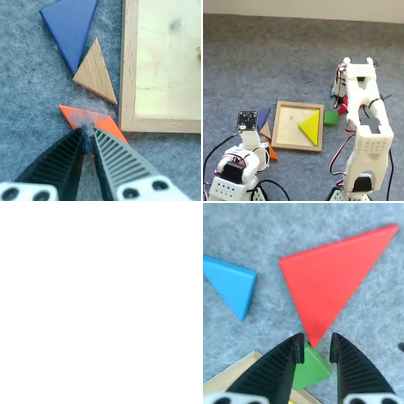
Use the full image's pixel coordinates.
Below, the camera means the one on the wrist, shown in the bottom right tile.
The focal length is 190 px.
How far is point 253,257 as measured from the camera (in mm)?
114

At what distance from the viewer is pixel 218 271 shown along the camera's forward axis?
109mm

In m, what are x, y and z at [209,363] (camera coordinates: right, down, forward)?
(-0.074, 0.047, 0.156)

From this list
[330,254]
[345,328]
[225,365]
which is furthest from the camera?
[225,365]

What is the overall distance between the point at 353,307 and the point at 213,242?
0.306 feet

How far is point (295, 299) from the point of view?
118mm

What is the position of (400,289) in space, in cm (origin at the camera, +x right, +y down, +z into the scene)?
(6.4, -0.9, 12.1)

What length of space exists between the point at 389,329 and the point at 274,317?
8.5 centimetres

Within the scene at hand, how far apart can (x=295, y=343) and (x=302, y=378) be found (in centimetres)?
5.9

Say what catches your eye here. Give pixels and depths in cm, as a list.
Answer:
- green square (310, 366): 14.4 cm
- tray (229, 376): 14.9 cm
- large red triangle (331, 274): 10.9 cm
- small light blue triangle (229, 283): 11.2 cm

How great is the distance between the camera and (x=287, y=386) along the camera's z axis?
9.2cm

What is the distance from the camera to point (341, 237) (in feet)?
0.351

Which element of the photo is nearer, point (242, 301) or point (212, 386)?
point (242, 301)

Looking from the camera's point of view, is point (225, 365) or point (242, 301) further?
point (225, 365)

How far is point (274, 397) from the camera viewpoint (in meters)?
0.076

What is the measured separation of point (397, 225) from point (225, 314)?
121 mm

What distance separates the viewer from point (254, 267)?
0.117 m

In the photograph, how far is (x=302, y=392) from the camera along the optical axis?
16.3 centimetres
